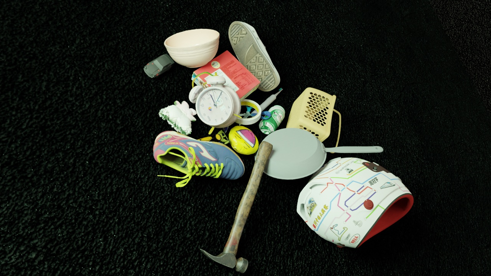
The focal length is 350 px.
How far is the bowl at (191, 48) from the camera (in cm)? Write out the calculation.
Opposite edges: (164, 44), (218, 44)
Actual size ≈ 15.3 cm
Size in the image = 218 − 164 = 54 px
Distance = focal length × actual size ÷ size in the image = 350 × 15.3 ÷ 54 = 99.2 cm
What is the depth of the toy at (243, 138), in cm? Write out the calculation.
Opposite edges: (229, 140), (258, 140)
Actual size ≈ 8.2 cm
Size in the image = 258 − 229 = 29 px
Distance = focal length × actual size ÷ size in the image = 350 × 8.2 ÷ 29 = 99.0 cm
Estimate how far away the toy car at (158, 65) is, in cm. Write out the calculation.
Opposite edges: (146, 73), (171, 58)
Actual size ≈ 8.0 cm
Size in the image = √((171 − 146)² + (73 − 58)²) = 29 px
Distance = focal length × actual size ÷ size in the image = 350 × 8.0 ÷ 29 = 96.6 cm
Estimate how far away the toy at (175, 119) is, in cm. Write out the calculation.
Opposite edges: (161, 108), (190, 133)
Actual size ≈ 9.8 cm
Size in the image = √((190 − 161)² + (133 − 108)²) = 38 px
Distance = focal length × actual size ÷ size in the image = 350 × 9.8 ÷ 38 = 90.3 cm
